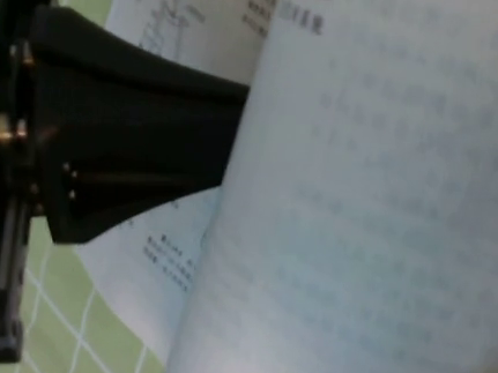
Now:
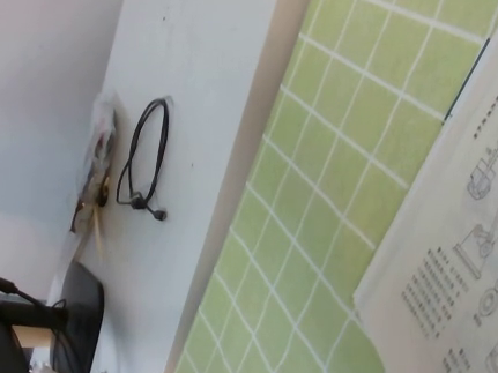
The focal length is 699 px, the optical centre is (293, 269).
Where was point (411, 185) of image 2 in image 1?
hidden
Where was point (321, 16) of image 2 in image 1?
out of view
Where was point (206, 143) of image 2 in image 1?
out of view
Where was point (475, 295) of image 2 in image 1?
hidden
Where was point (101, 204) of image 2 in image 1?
out of view
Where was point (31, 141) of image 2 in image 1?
out of view
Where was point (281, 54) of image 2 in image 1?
out of view
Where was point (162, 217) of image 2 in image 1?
out of view
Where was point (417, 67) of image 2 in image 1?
out of view
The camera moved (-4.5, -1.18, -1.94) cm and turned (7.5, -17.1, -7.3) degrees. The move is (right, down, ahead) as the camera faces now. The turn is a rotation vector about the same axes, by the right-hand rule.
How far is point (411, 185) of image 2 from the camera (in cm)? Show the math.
In image 1: hidden, so can't triangulate
Depth ~ 38.2 cm
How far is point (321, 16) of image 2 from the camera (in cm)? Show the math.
In image 1: out of view, so can't triangulate
Depth ~ 51.5 cm
